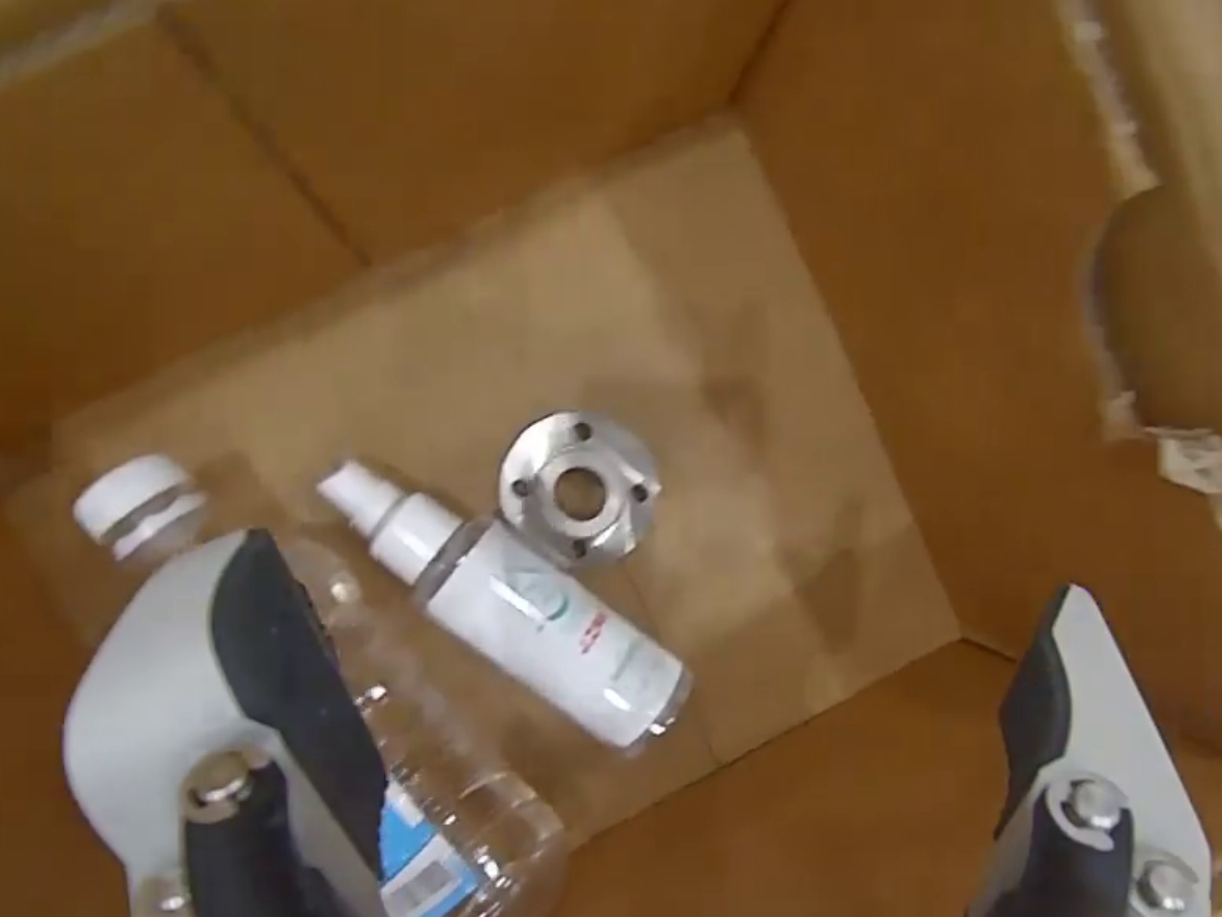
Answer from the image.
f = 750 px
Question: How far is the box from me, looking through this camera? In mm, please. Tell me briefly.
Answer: 179 millimeters, roughly.

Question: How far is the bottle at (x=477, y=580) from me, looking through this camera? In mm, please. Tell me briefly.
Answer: 237 millimeters, roughly.

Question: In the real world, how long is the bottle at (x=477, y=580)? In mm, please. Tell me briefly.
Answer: That's around 137 millimeters.

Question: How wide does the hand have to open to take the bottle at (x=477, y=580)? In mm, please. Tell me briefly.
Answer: I'd put it at 36 millimeters.

